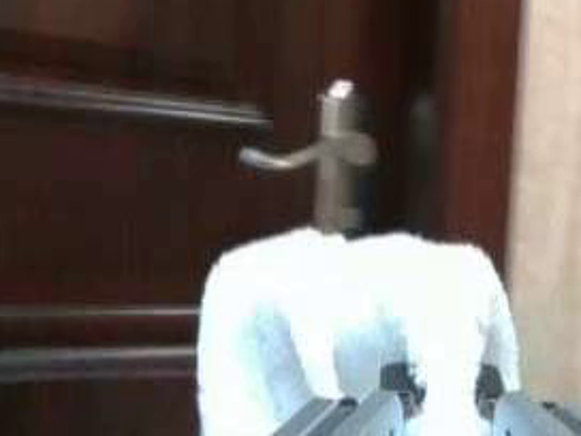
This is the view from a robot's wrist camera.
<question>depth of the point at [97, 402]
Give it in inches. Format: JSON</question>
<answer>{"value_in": 26}</answer>
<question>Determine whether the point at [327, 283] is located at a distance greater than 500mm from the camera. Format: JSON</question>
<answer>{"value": false}</answer>
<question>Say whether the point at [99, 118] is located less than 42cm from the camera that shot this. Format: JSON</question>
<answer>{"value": false}</answer>
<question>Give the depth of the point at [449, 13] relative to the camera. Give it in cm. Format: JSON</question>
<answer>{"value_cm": 61}</answer>
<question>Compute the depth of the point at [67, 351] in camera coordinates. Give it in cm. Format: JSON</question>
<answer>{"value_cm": 64}</answer>
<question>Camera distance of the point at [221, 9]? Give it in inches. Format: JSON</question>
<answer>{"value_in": 25}</answer>
